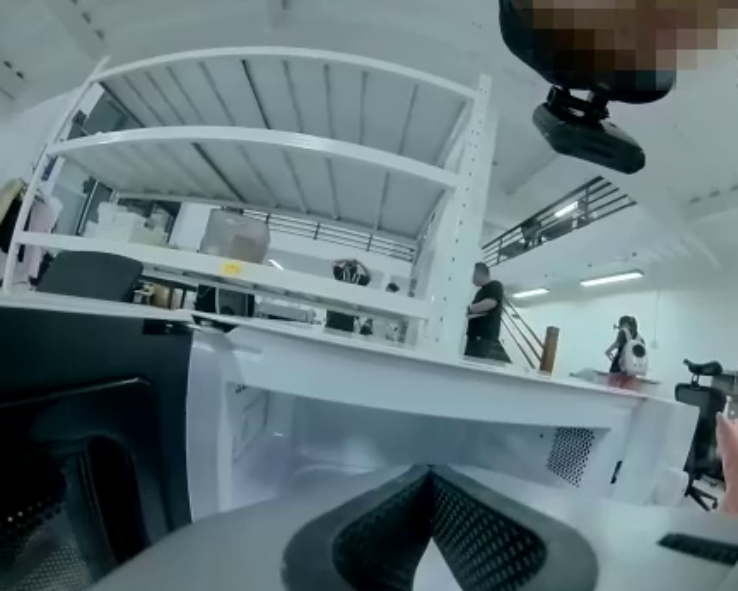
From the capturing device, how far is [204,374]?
0.114 meters

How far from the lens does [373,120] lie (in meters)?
1.087

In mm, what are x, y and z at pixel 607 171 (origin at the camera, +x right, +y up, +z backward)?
(1757, 1078, -1428)

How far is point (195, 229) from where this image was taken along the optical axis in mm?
4031

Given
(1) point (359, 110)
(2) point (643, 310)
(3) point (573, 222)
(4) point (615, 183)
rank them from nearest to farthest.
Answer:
(1) point (359, 110)
(4) point (615, 183)
(2) point (643, 310)
(3) point (573, 222)

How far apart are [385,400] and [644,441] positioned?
0.231 metres

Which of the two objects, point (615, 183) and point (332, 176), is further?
point (615, 183)

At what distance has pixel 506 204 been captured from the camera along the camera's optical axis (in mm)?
5490

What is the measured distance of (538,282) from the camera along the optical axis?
14.125 feet

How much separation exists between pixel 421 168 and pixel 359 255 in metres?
5.204

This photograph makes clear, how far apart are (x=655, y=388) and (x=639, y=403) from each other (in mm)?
3657

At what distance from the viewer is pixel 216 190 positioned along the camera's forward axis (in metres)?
1.179

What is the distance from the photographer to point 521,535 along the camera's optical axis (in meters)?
0.043

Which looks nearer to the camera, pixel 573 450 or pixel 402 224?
pixel 573 450

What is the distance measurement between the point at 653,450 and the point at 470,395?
192 millimetres

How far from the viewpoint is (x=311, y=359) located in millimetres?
123

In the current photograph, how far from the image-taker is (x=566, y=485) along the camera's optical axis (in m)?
0.146

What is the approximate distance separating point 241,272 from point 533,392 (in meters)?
0.713

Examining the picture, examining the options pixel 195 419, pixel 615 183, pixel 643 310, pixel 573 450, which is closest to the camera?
pixel 195 419

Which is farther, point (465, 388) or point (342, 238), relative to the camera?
point (342, 238)

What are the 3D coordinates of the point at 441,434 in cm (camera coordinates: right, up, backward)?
(10.8, -21.8, -35.2)

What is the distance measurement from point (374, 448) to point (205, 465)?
29.9 cm

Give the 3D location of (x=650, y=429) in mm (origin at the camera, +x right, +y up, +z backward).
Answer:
(233, -105, -116)
